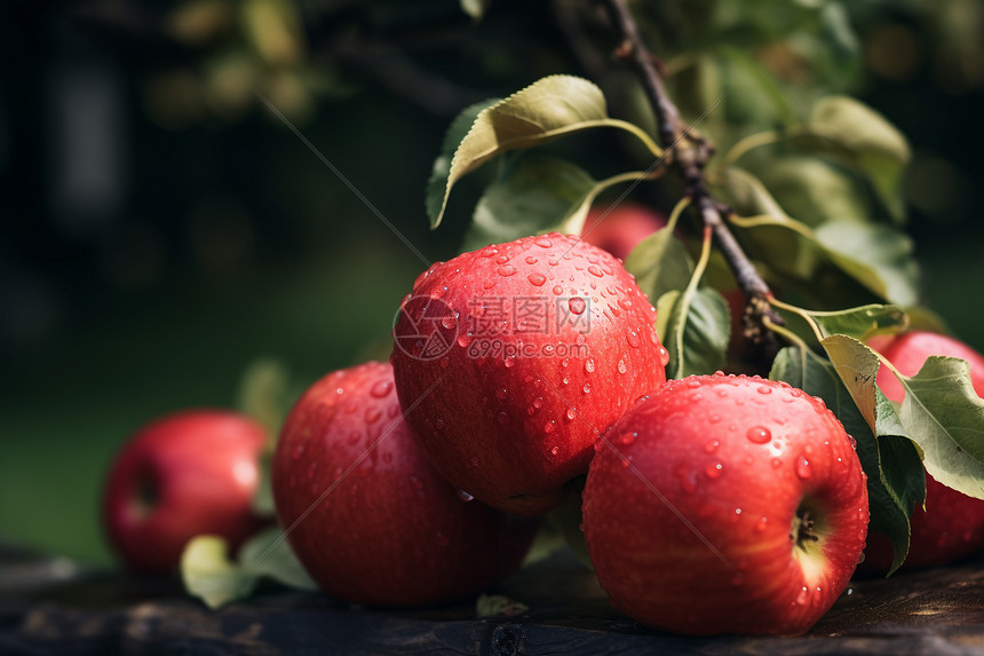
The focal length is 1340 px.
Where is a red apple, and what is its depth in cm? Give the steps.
Pixel: (522, 364)
Opposite edges: (444, 476), (602, 252)
Size in the image = √((602 - 444)² + (476 - 252)²) = 274 px
Real size ≈ 7.7 cm
Depth = focal length · real size / size in the image = 1340 · 7.7 / 274 = 37.7 cm
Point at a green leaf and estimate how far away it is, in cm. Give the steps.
Pixel: (529, 128)
Opposite edges: (433, 176), (602, 94)
Size in the image = √((602 - 433)² + (176 - 94)²) = 188 px
Real size ≈ 6.0 cm
Depth = focal length · real size / size in the image = 1340 · 6.0 / 188 = 42.8 cm
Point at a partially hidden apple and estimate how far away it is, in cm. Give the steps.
Pixel: (725, 507)
Opposite edges: (584, 514), (865, 503)
Size in the image = √((865 - 584)² + (514 - 503)²) = 281 px
Real size ≈ 7.3 cm
Depth = focal length · real size / size in the image = 1340 · 7.3 / 281 = 34.8 cm
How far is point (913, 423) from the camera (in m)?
0.382
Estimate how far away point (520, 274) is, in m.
0.376
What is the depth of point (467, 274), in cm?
38.0
